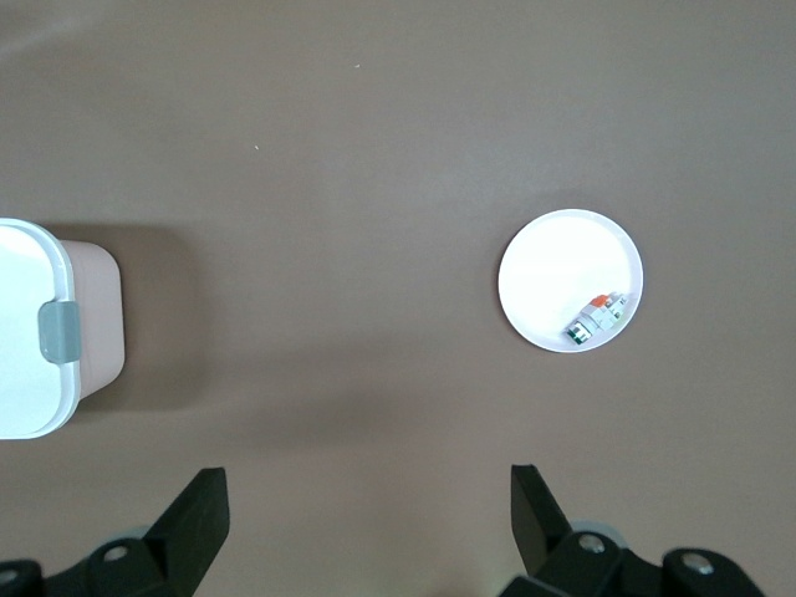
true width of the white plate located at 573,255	18 cm
